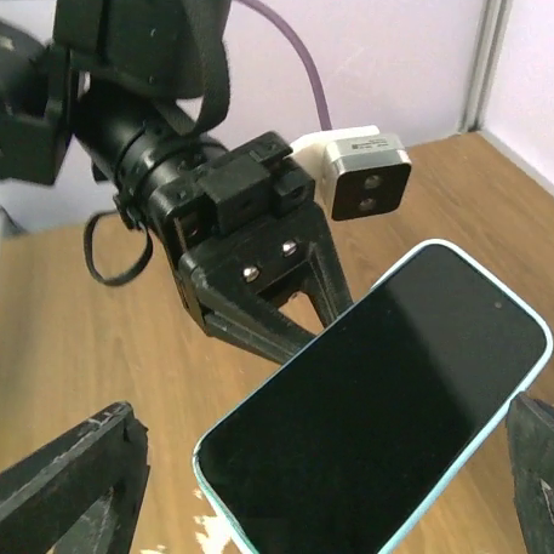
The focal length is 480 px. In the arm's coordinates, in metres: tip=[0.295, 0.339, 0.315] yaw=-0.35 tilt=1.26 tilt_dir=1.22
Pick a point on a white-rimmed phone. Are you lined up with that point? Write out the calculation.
White-rimmed phone: at (331, 460)
Going straight down, the gripper lands at: (321, 551)
Error right in the image ≈ 0.004 m
Error up in the image ≈ 0.028 m
Image right, in the arm's axes = (cos(yaw), sin(yaw)) = (cos(-0.35), sin(-0.35)) = (0.939, -0.343)
Image up, in the arm's axes = (-sin(yaw), cos(yaw)) = (0.343, 0.939)
Move = error right * image right + error up * image up = 0.004 * (0.939, -0.343) + 0.028 * (0.343, 0.939) = (0.013, 0.025) m
Target = tip + move = (0.295, 0.339) + (0.013, 0.025) = (0.308, 0.364) m
Distance to move = sqrt(0.013^2 + 0.025^2) = 0.028 m
Lined up (within 0.02 m)? 0.028 >= 0.02, so no
